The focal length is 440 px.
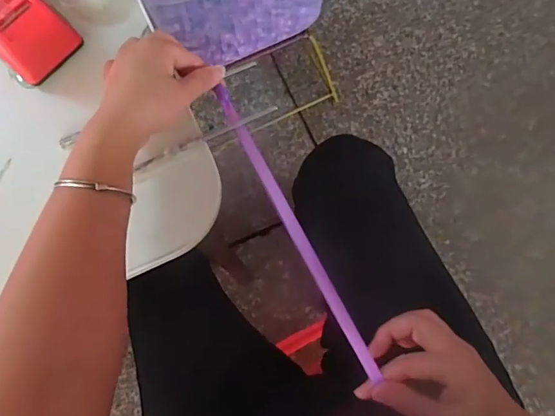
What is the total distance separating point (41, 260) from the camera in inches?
10.11

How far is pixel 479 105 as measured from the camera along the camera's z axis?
1.197m

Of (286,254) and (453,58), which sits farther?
(453,58)

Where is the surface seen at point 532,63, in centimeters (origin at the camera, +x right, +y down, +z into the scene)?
(70.3, -39.9, 122.4)

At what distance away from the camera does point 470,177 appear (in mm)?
1137

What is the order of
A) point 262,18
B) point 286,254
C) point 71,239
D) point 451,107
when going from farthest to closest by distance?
point 451,107 → point 286,254 → point 262,18 → point 71,239

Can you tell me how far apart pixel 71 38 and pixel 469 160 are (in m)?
1.026

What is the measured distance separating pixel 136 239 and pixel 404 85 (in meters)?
1.020

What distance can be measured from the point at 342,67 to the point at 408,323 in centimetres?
99.4

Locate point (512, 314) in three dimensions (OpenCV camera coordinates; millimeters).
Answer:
(565, 257, 1068)

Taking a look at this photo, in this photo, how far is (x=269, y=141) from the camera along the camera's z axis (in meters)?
1.160

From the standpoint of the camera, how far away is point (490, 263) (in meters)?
1.090

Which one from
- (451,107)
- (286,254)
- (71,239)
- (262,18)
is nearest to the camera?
(71,239)

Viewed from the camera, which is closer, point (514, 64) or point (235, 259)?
point (235, 259)

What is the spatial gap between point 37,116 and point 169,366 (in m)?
0.312

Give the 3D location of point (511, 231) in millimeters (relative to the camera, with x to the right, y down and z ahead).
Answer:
(585, 59, 1107)

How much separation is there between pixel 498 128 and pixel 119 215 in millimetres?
1139

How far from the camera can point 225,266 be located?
3.548 ft

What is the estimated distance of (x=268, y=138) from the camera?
116.1 cm

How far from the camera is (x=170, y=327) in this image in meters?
0.527

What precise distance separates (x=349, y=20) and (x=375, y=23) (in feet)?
0.245

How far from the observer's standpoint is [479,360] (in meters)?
0.329
